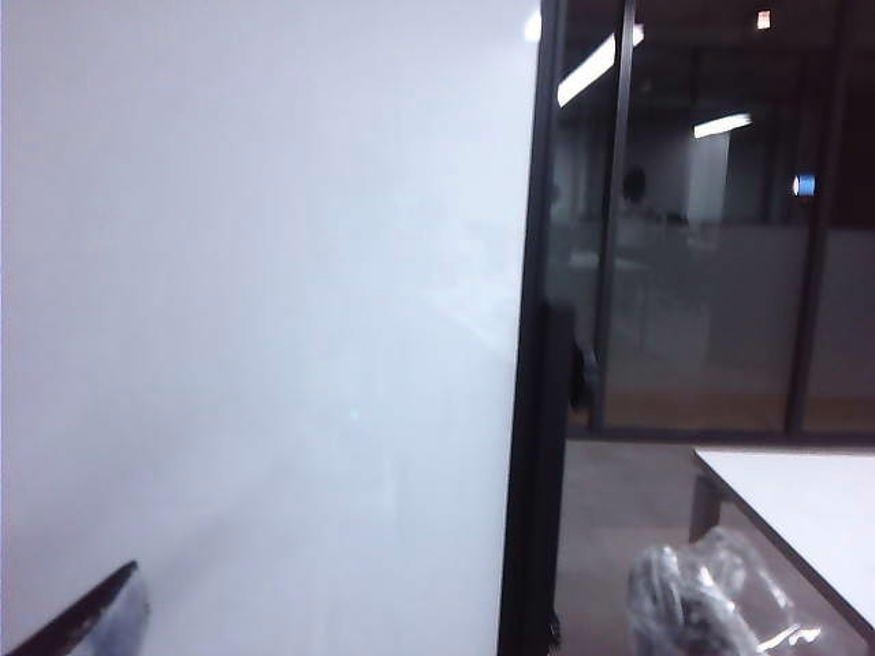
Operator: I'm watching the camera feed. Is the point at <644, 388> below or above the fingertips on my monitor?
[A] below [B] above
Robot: B
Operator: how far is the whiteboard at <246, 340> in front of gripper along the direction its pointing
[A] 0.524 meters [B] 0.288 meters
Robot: B
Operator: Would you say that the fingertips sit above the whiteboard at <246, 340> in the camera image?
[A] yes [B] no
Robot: B
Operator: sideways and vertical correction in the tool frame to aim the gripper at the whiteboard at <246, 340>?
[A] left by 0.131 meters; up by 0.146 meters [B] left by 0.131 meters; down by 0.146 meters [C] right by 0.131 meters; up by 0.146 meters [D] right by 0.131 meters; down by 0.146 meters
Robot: B
